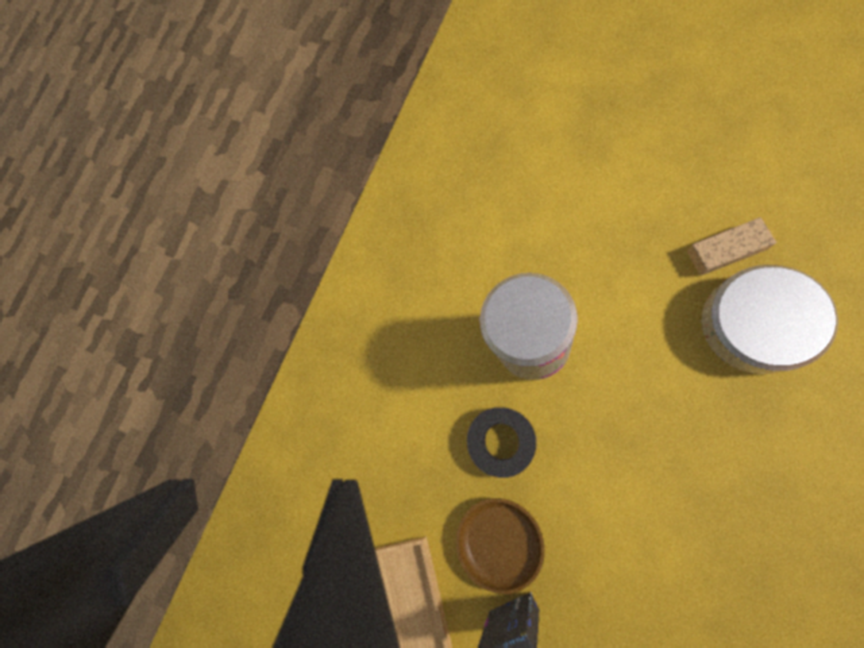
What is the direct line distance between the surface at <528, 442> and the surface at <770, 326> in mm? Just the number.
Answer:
208
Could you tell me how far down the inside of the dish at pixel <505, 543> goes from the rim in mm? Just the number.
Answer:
11
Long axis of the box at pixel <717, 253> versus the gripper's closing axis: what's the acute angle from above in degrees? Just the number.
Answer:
20
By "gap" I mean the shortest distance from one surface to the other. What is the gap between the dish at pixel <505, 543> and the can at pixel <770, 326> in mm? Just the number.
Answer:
206
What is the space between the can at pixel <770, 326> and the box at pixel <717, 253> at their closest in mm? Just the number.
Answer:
13
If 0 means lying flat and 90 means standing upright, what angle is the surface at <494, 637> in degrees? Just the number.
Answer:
90
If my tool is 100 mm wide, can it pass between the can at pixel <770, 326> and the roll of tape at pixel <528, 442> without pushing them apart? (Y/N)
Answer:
Y
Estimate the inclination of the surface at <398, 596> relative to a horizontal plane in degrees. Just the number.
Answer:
0
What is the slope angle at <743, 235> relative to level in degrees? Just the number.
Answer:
0
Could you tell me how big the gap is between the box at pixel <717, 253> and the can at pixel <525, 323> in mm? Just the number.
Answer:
124
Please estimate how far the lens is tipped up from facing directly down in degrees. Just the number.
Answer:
19
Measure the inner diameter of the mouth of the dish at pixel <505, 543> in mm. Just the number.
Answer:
70
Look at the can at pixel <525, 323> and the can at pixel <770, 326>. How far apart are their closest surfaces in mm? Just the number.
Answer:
109
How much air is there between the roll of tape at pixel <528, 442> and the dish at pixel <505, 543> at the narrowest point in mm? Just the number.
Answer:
17
